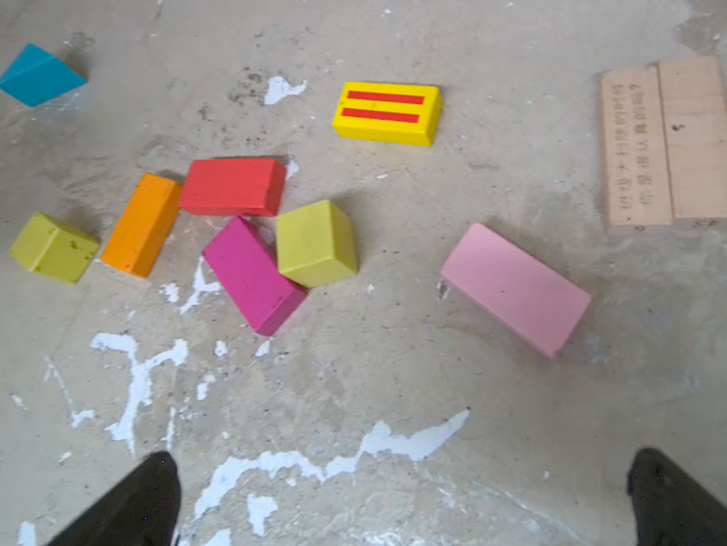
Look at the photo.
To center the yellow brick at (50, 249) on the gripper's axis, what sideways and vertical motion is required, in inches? Left: 8.2 inches, down: 2.0 inches.
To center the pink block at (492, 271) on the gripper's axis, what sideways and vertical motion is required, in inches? Right: 1.7 inches, down: 0.9 inches.
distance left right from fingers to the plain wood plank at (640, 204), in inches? Right: 4.1 inches.
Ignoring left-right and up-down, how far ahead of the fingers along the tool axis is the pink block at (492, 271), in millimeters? 109 millimeters.
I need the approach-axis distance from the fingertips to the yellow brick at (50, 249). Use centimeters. 17.7 centimeters.
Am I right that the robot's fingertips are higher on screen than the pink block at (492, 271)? No.
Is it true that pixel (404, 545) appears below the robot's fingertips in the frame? Yes.
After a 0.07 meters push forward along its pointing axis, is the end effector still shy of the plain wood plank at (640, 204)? Yes.
